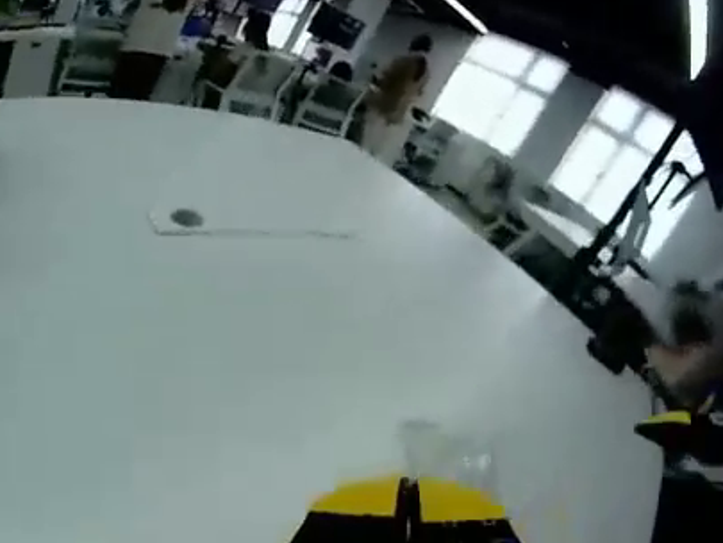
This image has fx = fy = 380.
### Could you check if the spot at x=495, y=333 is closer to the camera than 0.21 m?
Nope

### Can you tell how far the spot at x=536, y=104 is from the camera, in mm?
3981

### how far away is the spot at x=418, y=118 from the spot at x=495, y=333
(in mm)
4047

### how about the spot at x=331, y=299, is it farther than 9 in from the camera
Yep

